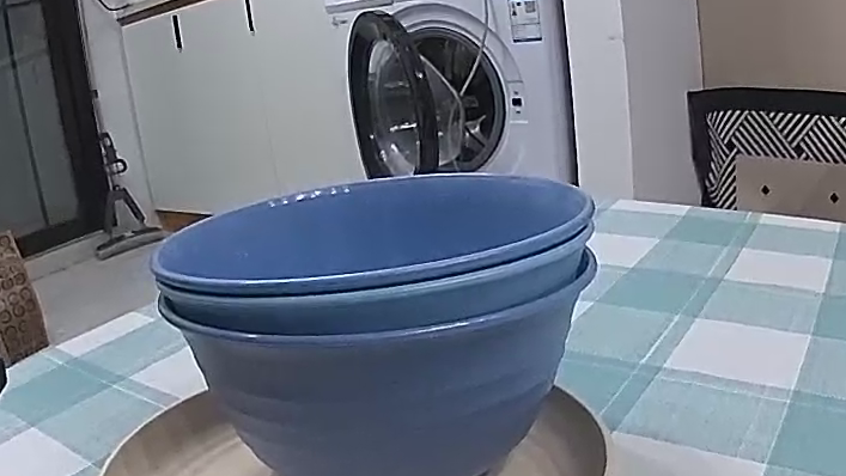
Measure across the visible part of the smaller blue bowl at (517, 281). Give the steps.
True size: about 12.2 cm
Opposite edges: (197, 323), (580, 266)
Apparent size = sqrt((580 - 197)^2 + (323 - 266)^2) = 387 px
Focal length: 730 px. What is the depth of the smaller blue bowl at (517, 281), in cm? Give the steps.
Depth = focal length * true size / apparent size = 730 * 12.2 / 387 = 23.0 cm
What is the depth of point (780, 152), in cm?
161.0
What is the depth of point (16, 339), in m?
1.739
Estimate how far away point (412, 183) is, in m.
0.350
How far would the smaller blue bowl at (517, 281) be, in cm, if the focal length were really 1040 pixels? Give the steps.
Depth = focal length * true size / apparent size = 1040 * 12.2 / 387 = 32.8 cm
